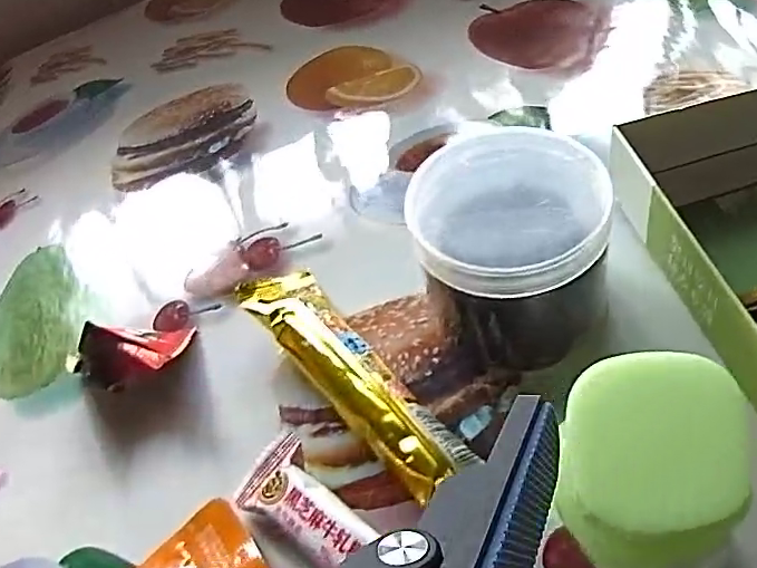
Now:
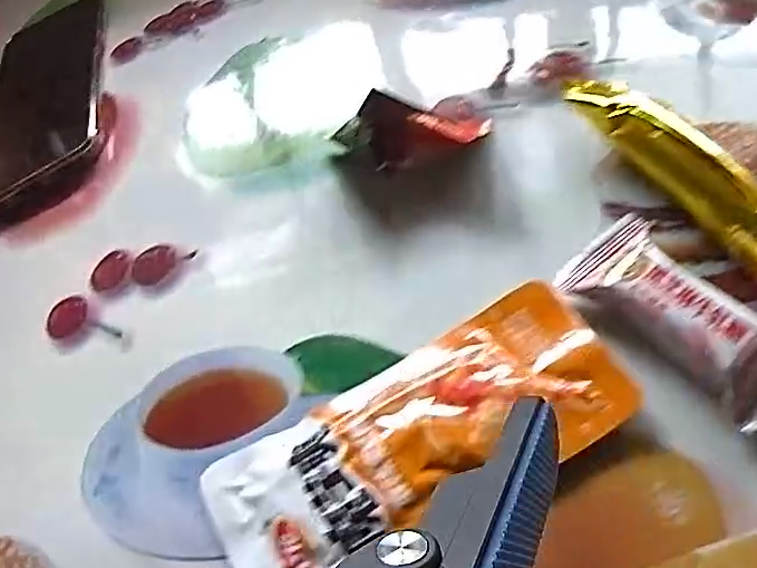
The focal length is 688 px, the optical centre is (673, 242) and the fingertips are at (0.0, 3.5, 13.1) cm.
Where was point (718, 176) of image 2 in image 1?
[351, 387]
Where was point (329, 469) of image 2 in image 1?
out of view
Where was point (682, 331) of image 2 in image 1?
[316, 550]
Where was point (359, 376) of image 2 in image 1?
out of view
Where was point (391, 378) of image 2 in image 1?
out of view
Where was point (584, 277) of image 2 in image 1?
[250, 495]
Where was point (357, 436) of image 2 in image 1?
out of view
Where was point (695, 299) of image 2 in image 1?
[323, 521]
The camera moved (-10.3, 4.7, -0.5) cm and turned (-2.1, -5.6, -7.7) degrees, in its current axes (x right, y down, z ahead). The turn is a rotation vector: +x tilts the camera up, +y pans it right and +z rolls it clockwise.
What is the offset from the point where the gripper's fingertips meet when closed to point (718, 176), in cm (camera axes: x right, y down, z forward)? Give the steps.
Match in image 1: (351, 387)
Lens distortion: too large to triangulate
Depth by eye ≈ 21.9 cm
Right of the camera = (x − centre x) × depth ÷ focal length = (718 − 673) × 21.9 ÷ 688 = 1.4 cm
Down from the camera = (y − centre y) × depth ÷ focal length = (176 − 242) × 21.9 ÷ 688 = -2.1 cm
Offset = (right, down, depth) − fingertips = (1.4, -2.1, 21.9) − (0.0, 3.5, 13.1) = (1.4, -5.6, 8.8) cm
Would the fingertips close on that exact spot? no
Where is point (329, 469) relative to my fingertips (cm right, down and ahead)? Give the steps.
Match in image 1: out of view, so can't triangulate
Depth by eye ≈ 15.8 cm
Right of the camera ≈ -9.1 cm
Down from the camera ≈ 6.0 cm
Offset = (right, down, depth) − fingertips = (-9.1, 6.0, 15.8) − (0.0, 3.5, 13.1) = (-9.1, 2.5, 2.7) cm
Would the fingertips close on that exact spot? no
